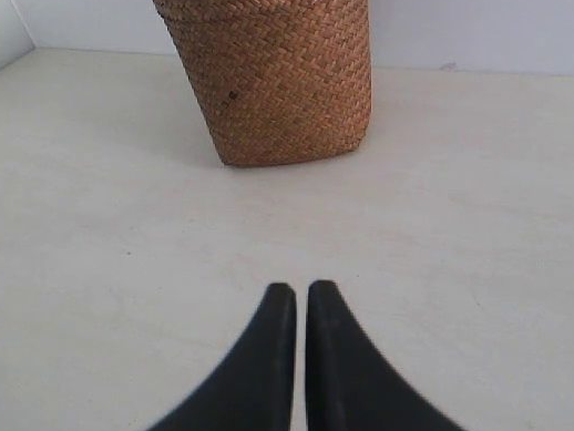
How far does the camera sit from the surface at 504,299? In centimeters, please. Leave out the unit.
41.9
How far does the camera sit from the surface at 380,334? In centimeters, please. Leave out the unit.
42.0
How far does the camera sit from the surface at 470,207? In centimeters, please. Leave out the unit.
50.0
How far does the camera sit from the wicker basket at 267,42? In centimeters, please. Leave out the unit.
49.1
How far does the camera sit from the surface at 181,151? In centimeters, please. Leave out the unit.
68.0
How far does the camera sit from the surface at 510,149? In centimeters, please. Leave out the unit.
54.9
